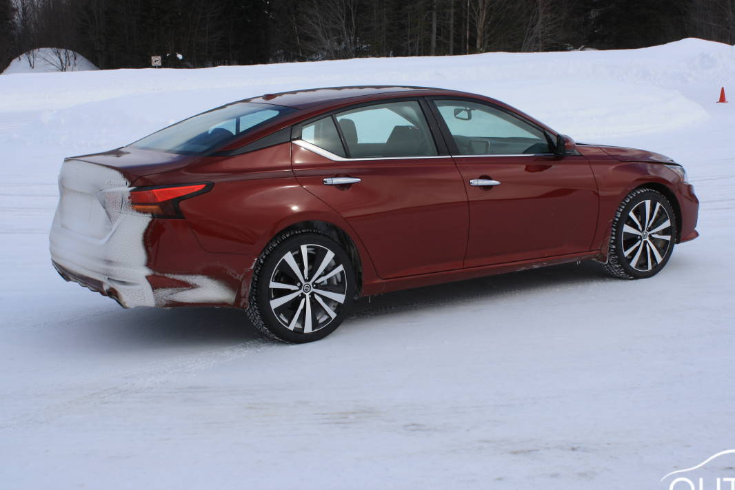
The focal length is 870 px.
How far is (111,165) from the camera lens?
525 cm

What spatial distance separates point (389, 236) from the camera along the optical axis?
5575 millimetres

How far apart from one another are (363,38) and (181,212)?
57949 mm

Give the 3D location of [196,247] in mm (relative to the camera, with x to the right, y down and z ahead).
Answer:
(-980, 16, 4975)

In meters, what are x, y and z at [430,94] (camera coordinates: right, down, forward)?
(0.43, -1.04, 6.00)

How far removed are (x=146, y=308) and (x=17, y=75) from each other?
95.4 feet

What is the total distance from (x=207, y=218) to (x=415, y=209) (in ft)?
4.58

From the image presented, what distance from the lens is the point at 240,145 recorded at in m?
5.27

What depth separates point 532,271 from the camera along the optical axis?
736 centimetres

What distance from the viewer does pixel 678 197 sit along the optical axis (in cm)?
693

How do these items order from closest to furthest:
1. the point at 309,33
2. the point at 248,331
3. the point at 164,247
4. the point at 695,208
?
the point at 164,247
the point at 248,331
the point at 695,208
the point at 309,33

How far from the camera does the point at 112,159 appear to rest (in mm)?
5441

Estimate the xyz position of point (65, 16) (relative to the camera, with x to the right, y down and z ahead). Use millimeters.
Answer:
(-26025, -19686, 75327)

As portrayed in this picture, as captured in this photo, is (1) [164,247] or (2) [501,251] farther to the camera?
(2) [501,251]

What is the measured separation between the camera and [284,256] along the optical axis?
5216mm

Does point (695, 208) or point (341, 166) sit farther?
point (695, 208)

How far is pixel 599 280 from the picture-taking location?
6.94 m

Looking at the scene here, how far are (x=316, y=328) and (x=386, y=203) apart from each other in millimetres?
909

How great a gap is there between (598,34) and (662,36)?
18.4 feet

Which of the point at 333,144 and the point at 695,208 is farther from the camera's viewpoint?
the point at 695,208

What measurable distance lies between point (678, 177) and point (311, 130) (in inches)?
127

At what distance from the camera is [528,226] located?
20.1 feet

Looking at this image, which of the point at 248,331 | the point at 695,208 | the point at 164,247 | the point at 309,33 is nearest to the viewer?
the point at 164,247
